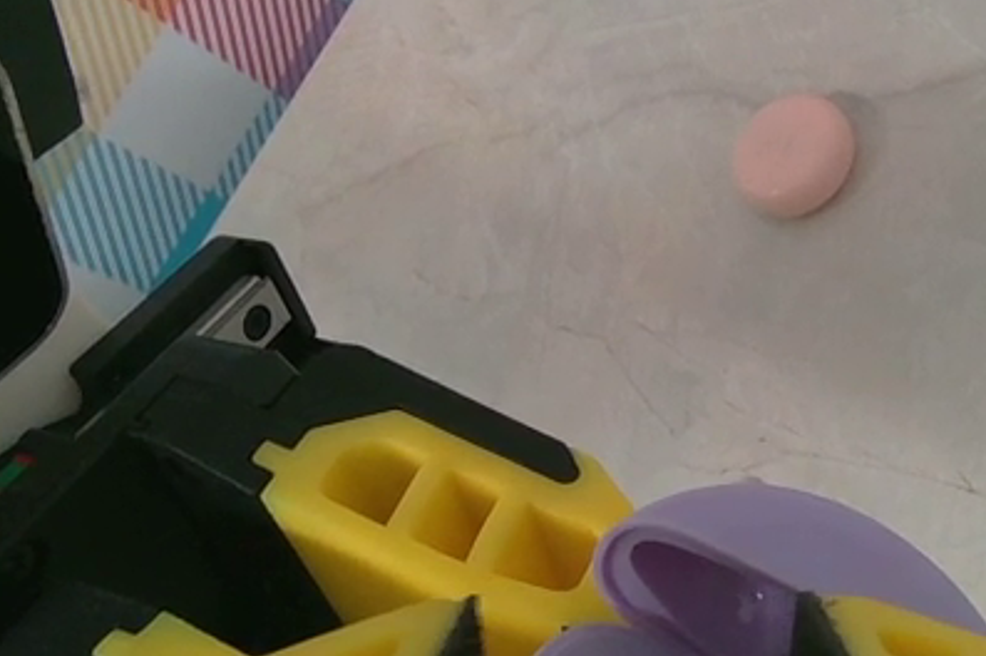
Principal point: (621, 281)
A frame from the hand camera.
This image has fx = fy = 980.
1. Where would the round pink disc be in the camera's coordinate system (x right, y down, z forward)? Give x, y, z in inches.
(2.6, -1.8, 14.4)
